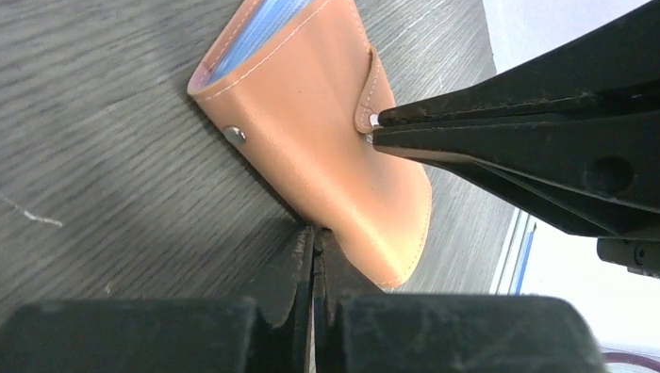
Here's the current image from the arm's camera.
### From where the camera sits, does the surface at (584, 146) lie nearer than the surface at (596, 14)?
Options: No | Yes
Yes

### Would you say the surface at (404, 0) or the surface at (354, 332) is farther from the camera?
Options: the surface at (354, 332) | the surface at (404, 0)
the surface at (404, 0)

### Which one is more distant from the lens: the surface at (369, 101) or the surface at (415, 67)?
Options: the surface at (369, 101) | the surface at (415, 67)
the surface at (415, 67)

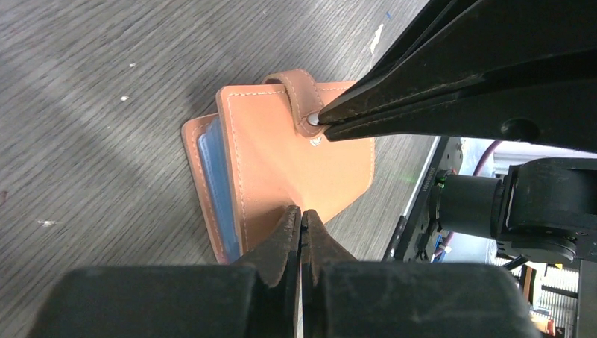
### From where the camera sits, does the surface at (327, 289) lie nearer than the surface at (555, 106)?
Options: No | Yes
Yes

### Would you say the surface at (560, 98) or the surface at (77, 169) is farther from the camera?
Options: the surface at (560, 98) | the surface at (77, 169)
the surface at (77, 169)

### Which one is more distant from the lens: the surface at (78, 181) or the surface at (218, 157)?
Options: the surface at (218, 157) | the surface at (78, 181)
the surface at (218, 157)

